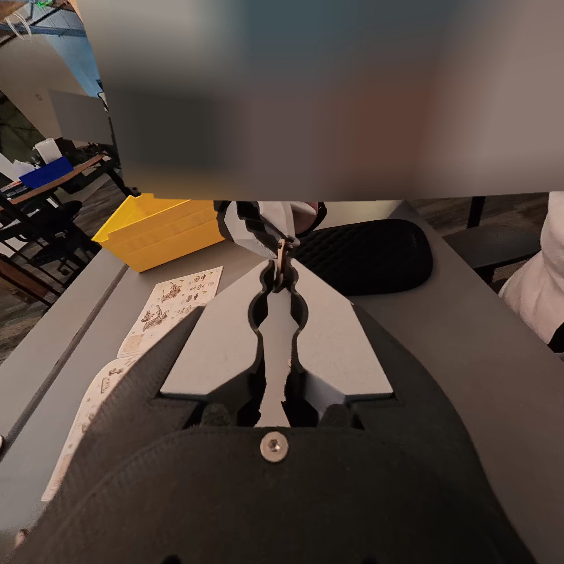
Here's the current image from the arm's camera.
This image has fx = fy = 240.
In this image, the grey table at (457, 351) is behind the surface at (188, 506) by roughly 164 mm.
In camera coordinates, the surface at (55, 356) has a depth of 394 mm.
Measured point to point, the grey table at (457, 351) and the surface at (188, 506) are 238 mm apart.
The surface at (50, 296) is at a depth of 2320 mm.
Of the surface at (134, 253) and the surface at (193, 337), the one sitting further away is the surface at (134, 253).
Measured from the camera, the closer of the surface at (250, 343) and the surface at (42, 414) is the surface at (250, 343).
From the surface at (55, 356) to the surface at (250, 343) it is 494 mm.
